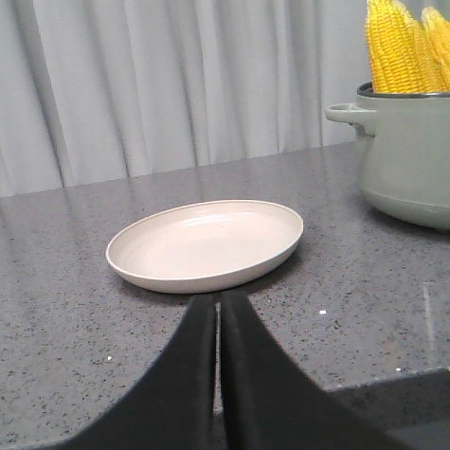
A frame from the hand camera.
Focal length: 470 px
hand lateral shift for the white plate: 0.4 cm left
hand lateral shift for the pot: 20.4 cm right
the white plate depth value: 49.5 cm
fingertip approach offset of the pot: 29.1 cm
